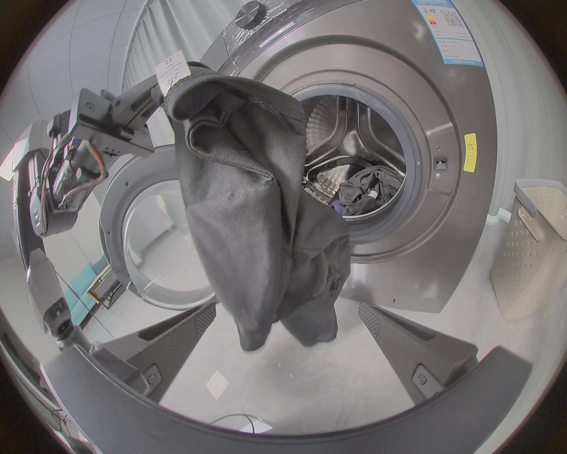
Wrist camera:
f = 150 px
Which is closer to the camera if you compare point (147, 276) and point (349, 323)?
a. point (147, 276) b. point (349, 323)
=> a
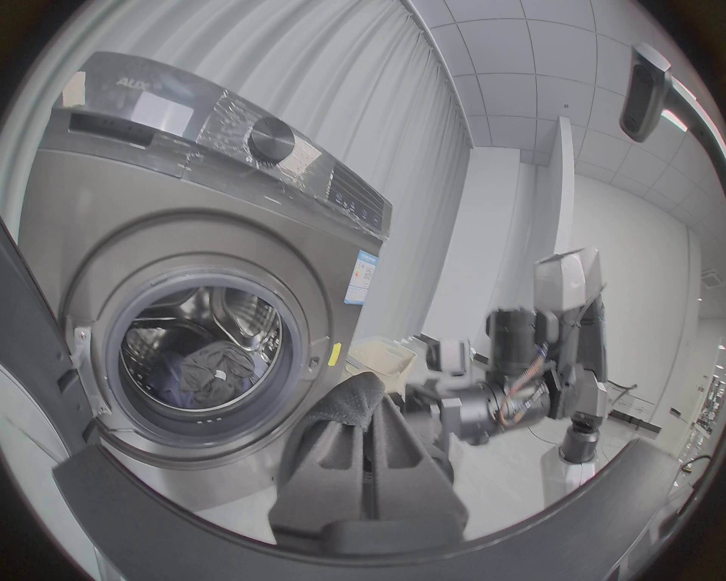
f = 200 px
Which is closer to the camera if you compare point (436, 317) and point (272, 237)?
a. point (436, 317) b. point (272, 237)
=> b
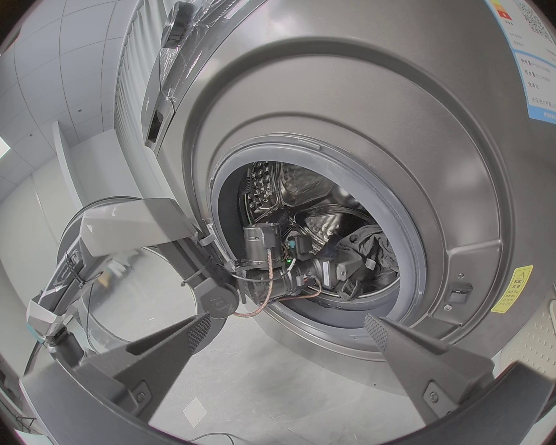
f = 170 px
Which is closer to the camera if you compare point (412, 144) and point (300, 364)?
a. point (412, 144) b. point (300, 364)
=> a
